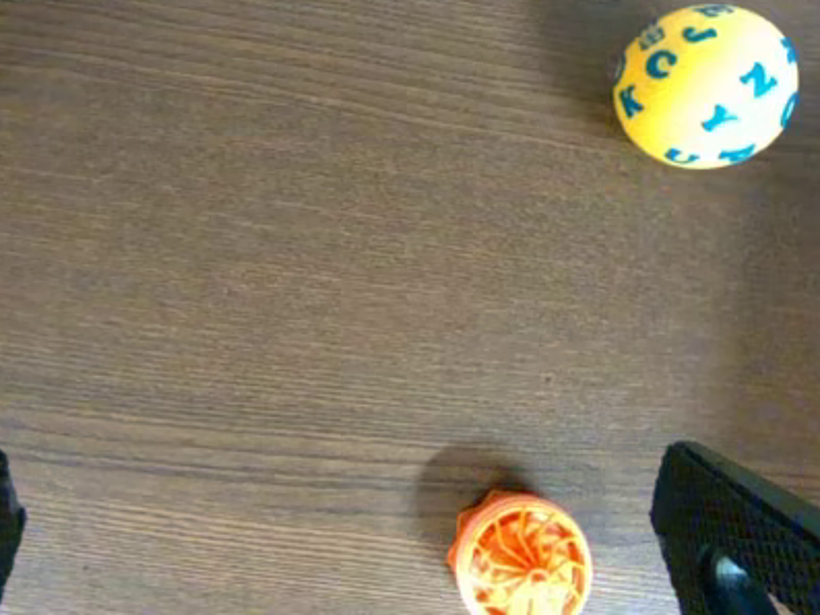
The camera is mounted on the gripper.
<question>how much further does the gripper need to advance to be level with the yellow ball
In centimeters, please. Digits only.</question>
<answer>17.7</answer>
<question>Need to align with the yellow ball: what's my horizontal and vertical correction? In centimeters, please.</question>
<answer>right by 13.4, then up by 1.6</answer>
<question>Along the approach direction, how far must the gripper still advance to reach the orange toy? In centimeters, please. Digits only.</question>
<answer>10.0</answer>
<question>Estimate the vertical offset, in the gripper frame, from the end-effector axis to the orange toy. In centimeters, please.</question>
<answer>down by 14.3</answer>
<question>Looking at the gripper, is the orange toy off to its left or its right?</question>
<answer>right</answer>
